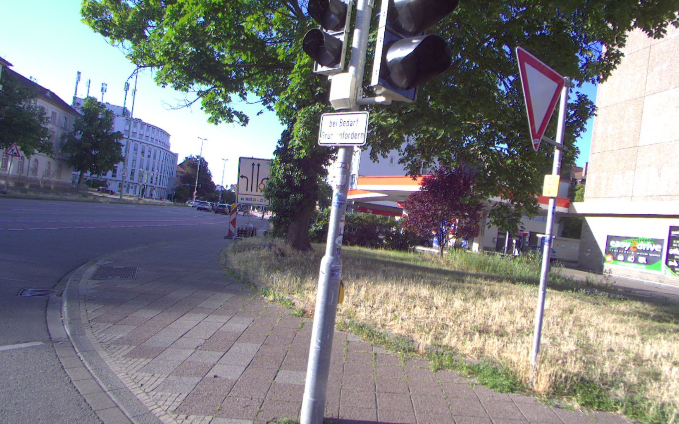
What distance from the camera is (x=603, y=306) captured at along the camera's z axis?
28.1 ft

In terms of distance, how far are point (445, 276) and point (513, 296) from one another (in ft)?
8.47

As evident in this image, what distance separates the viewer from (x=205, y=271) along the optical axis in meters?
8.49

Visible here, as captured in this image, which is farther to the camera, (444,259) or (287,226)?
(444,259)

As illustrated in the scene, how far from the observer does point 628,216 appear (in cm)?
2227

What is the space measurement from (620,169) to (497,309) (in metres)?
21.8

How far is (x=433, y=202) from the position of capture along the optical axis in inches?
622

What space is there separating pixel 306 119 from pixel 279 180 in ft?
14.2

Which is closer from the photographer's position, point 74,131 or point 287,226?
point 287,226

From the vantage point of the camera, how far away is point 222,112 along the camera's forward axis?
11.4m

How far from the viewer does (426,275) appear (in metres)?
10.3

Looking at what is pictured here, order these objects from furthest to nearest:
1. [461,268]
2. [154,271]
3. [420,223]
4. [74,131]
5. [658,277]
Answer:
[74,131], [658,277], [420,223], [461,268], [154,271]

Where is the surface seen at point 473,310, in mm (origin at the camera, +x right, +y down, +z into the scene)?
(2170, 1541, 6449)

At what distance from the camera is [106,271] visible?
7.59m

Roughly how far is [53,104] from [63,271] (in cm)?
7024

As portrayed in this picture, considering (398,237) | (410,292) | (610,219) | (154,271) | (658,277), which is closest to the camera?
(410,292)

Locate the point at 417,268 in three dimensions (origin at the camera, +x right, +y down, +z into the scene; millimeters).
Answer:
(2311, 1615, 11848)

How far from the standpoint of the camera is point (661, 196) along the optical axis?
20.6m

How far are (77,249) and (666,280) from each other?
25029mm

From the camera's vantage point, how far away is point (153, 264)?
8920 millimetres

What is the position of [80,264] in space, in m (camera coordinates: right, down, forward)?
(-5.33, 1.05, 8.66)

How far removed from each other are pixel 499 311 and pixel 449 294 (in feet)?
3.61

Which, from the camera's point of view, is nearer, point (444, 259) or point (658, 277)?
point (444, 259)
